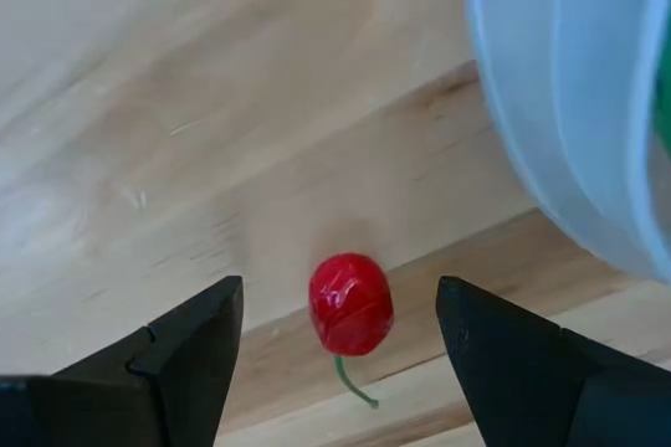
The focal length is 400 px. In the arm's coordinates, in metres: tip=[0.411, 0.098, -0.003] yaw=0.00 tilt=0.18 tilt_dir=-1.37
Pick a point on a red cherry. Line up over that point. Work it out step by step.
Red cherry: at (349, 287)
Where the gripper would land: (349, 297)
Offset right in the image ≈ -0.001 m
Offset up in the image ≈ 0.010 m
Image right, in the arm's axes = (cos(yaw), sin(yaw)) = (cos(0.00), sin(0.00)) = (1.000, 0.000)
Image up, in the arm's axes = (-sin(yaw), cos(yaw)) = (0.000, 1.000)
Move = offset right * image right + offset up * image up = -0.001 * (1.000, 0.000) + 0.010 * (0.000, 1.000) = (-0.001, 0.010) m
Goal = tip + move = (0.411, 0.098) + (-0.001, 0.010) = (0.410, 0.108) m
Length of the move = sqrt((-0.001)^2 + 0.010^2) = 0.010 m
Lined up before moving (within 0.02 m)? 0.010 < 0.02, so yes
